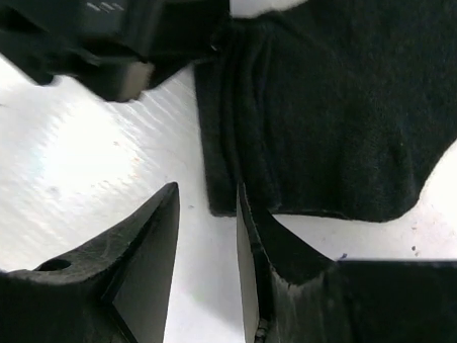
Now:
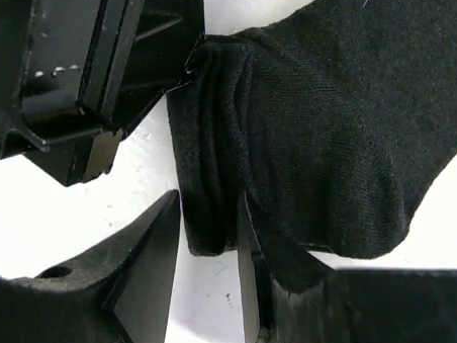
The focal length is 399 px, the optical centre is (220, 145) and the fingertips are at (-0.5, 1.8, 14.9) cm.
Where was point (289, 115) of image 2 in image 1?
[305, 89]
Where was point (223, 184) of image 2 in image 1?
[241, 150]
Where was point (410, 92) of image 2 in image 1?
[421, 69]
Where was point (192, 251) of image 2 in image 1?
[212, 211]
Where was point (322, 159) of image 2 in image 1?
[335, 130]
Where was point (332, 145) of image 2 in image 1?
[344, 117]
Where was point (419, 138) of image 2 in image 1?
[429, 111]
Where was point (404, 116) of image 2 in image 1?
[415, 91]
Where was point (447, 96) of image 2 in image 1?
out of view
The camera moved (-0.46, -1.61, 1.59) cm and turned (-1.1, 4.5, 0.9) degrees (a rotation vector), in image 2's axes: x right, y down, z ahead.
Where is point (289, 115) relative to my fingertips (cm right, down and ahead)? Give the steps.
Match in image 1: (305, 89)
Lens distortion: small
With the camera's turn undone = (305, 89) rotated by (1.1, -4.5, -0.9) degrees = (272, 81)
Shift in y = 81 - 115 = -34 px
Pixels from centre = 81 - 145 = -64 px
Depth = (focal length * move down - pixels from centre * move ahead) / shift = (399 * (-1.61) - (-64) * 1.59) / (-34) = (-642.39 - (-101.76)) / (-34) = -540.63 / (-34) = 15.9 cm
Right of the camera = (x - centre x) * depth / focal length = (289 - 220) * 15.9 / 399 = 2.7 cm
Down from the camera = (y - centre y) * depth / focal length = (115 - 145) * 15.9 / 399 = -1.2 cm
From the fingertips = (right, down, depth) - fingertips = (2.7, -1.2, 15.9) - (-0.5, 1.8, 14.9) = (3.2, -3.0, 1.0) cm
Is that point where the fingertips would close? no
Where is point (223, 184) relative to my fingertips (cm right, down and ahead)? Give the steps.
Match in image 1: (241, 150)
Lens distortion: small
With the camera's turn undone = (241, 150) rotated by (1.1, -4.5, -0.9) degrees = (210, 142)
Shift in y = 142 - 184 = -42 px
Pixels from centre = 142 - 145 = -3 px
Depth = (focal length * move down - pixels from centre * move ahead) / shift = (399 * (-1.61) - (-3) * 1.59) / (-42) = (-642.39 - (-4.77)) / (-42) = -637.62 / (-42) = 15.2 cm
Right of the camera = (x - centre x) * depth / focal length = (223 - 220) * 15.2 / 399 = 0.1 cm
Down from the camera = (y - centre y) * depth / focal length = (184 - 145) * 15.2 / 399 = 1.5 cm
From the fingertips = (right, down, depth) - fingertips = (0.1, 1.5, 15.2) - (-0.5, 1.8, 14.9) = (0.6, -0.3, 0.3) cm
Is that point where the fingertips would close? yes
